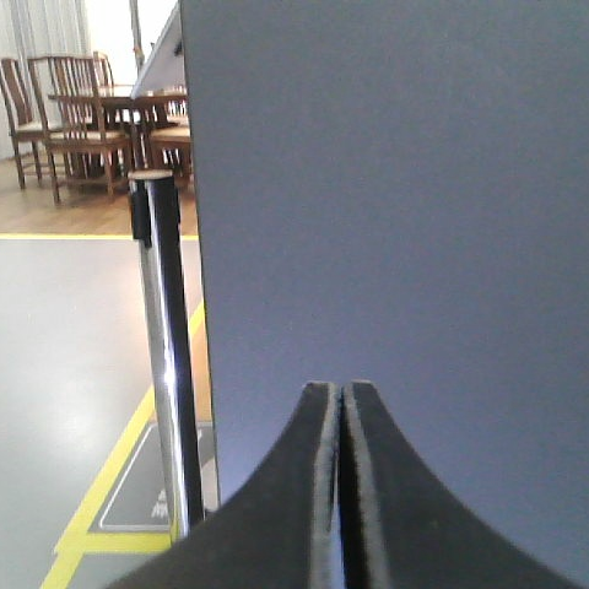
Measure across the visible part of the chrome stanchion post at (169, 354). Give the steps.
True size ≈ 6.0 cm
Endpoints: (151, 356), (189, 353)
Apparent size = √((189 - 151)² + (356 - 353)²) = 38 px
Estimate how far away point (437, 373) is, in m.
0.533
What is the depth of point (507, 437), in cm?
55.4
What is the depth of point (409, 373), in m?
0.534
